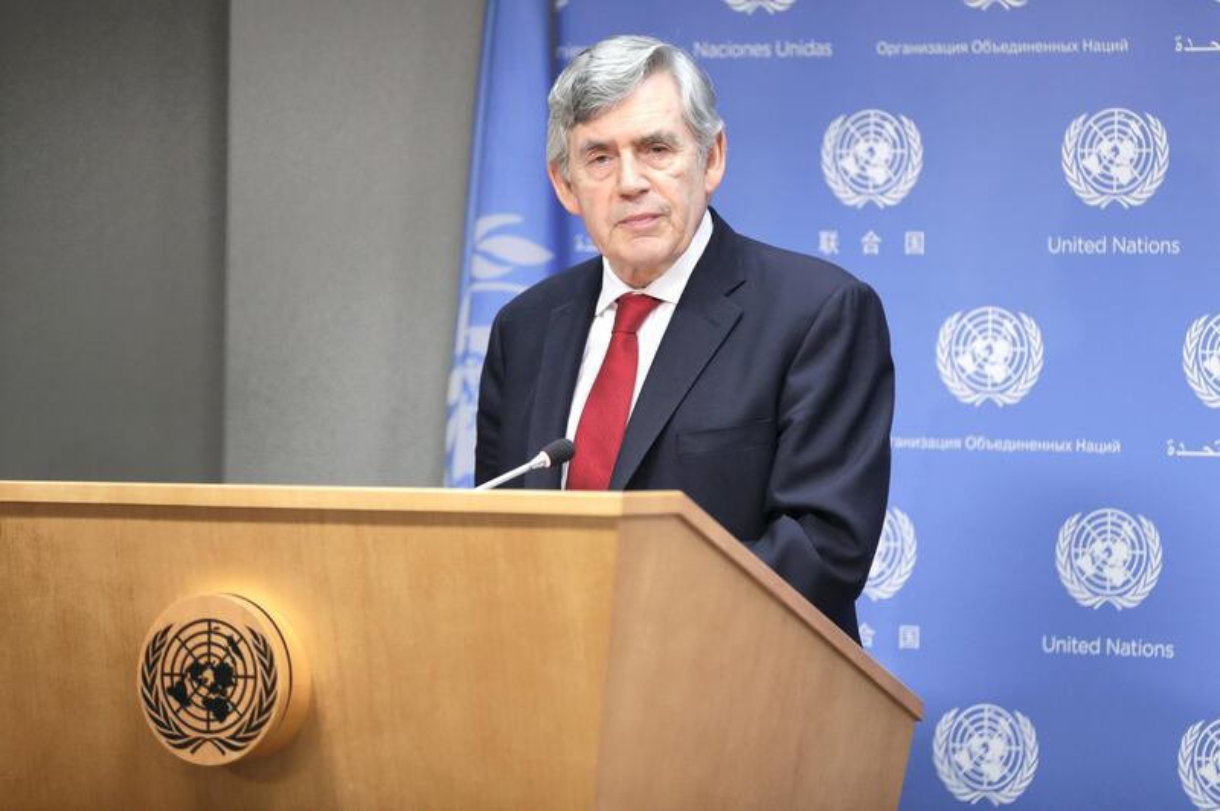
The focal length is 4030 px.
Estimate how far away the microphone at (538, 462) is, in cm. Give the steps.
Edges: (476, 489), (573, 441)
Physical size parallel to the image plane ≈ 11.6 cm
Apparent size = √((573 - 476)² + (489 - 441)²) = 108 px
Distance from the camera = focal length × physical size / apparent size = 4030 × 11.6 / 108 = 432.9 cm
